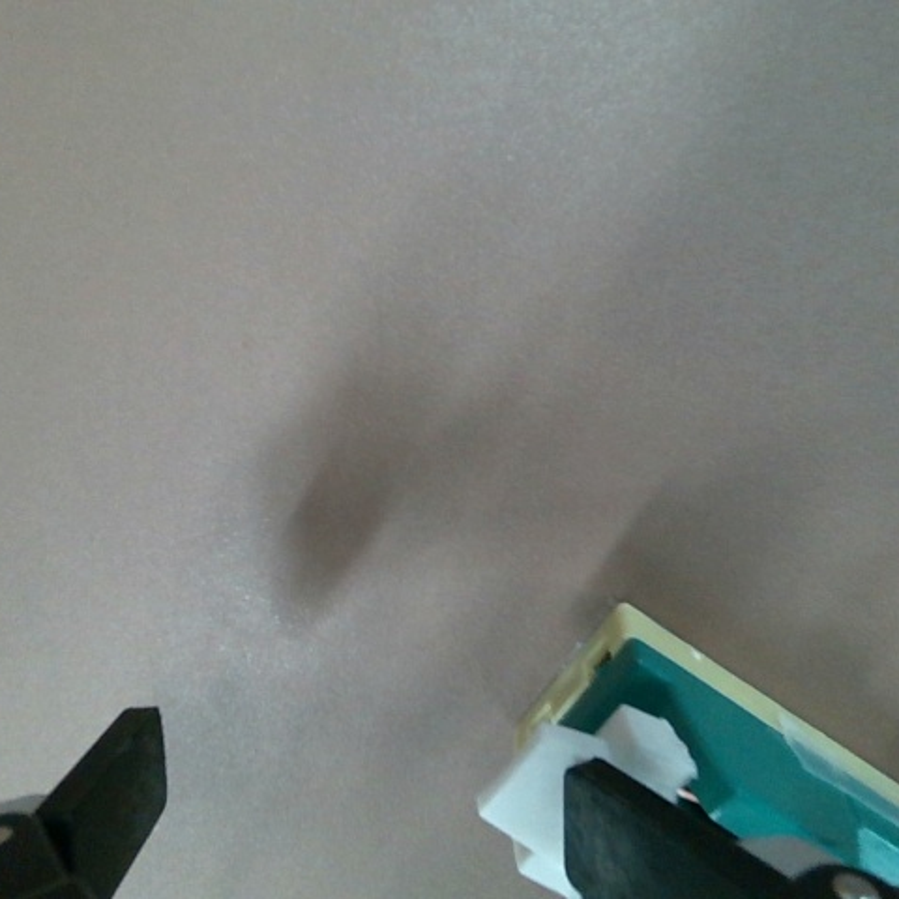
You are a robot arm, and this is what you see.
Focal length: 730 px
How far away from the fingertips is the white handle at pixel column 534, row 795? That's about 0.04 meters.
